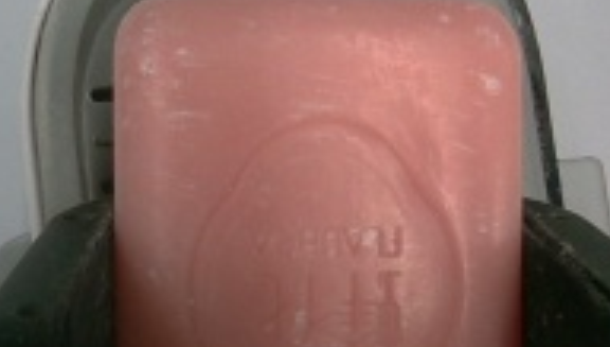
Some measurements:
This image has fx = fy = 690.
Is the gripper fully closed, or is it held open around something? Held open around something
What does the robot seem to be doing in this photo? It seems to be gripping or picking up a pink bar of soap.
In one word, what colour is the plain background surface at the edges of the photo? Grey
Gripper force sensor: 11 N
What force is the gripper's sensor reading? 11 N
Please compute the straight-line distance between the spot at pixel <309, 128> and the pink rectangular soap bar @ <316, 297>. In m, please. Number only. 0.020
